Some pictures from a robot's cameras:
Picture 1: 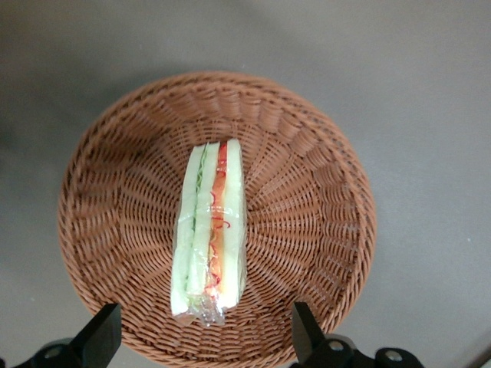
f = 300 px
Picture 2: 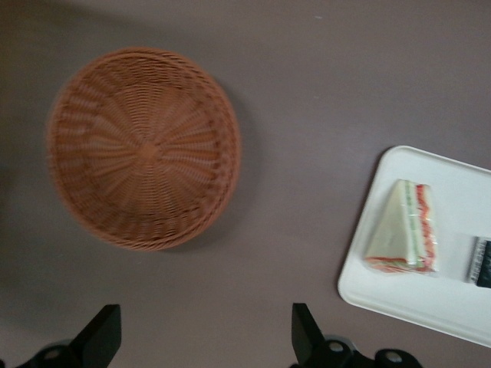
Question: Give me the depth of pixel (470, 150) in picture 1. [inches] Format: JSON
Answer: {"estimate_in": 12.1}

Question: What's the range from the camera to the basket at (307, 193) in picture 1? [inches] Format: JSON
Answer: {"estimate_in": 12.1}

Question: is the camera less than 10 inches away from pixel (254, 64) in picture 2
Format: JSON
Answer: {"estimate": false}

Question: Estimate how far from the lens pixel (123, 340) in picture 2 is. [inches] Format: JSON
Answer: {"estimate_in": 19.9}

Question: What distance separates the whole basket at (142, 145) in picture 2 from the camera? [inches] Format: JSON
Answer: {"estimate_in": 18.6}

